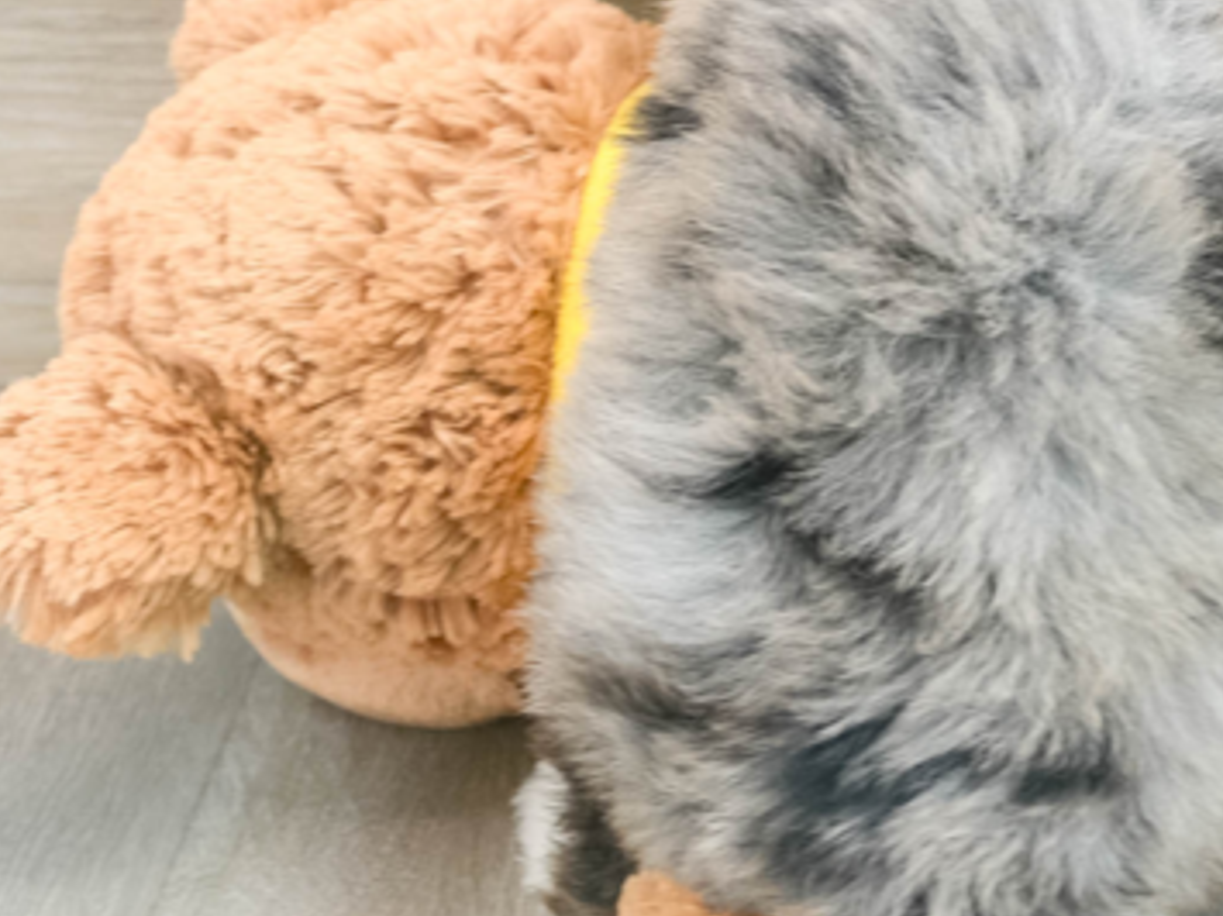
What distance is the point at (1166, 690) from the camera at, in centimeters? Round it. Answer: Approximately 53 centimeters.
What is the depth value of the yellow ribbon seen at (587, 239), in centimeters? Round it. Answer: 61 centimeters.
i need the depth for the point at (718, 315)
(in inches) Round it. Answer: 21 inches from the camera.
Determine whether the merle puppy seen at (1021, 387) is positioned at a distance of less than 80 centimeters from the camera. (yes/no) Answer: yes
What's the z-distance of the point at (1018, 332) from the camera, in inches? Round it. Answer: Looks like 20 inches.
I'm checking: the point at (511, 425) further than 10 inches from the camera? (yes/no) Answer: yes
